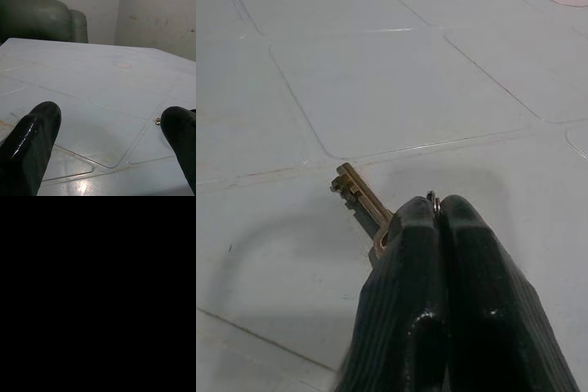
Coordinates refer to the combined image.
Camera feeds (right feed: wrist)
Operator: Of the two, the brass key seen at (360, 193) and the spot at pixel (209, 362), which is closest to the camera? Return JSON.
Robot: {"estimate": "spot at pixel (209, 362)"}
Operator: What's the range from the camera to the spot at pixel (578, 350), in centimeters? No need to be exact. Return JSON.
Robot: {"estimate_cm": 9}
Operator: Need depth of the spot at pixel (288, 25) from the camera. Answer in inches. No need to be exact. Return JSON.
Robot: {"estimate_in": 8}
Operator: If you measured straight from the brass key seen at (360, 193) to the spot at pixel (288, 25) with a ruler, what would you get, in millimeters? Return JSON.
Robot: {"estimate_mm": 148}
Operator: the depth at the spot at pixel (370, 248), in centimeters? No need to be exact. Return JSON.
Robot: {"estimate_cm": 11}
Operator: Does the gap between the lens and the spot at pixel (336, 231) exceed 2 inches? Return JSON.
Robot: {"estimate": true}
